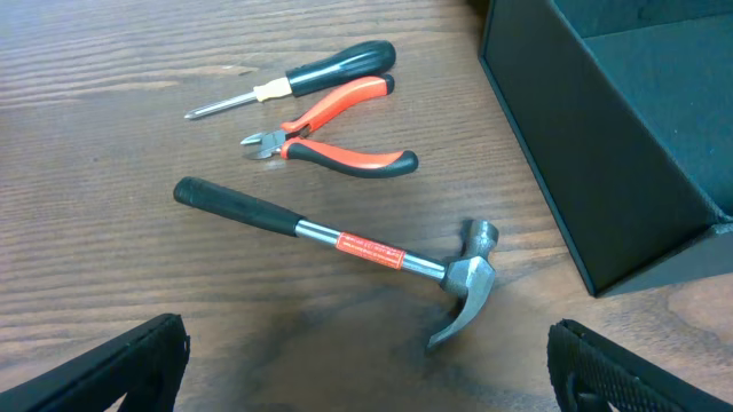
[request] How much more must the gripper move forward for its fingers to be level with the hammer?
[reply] about 70 millimeters
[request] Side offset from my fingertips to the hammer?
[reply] right 45 millimeters
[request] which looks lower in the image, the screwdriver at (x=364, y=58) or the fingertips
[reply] the fingertips
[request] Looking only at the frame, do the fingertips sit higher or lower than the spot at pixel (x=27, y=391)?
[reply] higher
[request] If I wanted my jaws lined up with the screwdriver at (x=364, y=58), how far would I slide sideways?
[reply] left 3 millimeters
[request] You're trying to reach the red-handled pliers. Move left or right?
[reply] left
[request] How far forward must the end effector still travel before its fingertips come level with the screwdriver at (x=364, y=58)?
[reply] about 198 millimeters
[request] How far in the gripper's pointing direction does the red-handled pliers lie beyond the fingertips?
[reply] about 152 millimeters
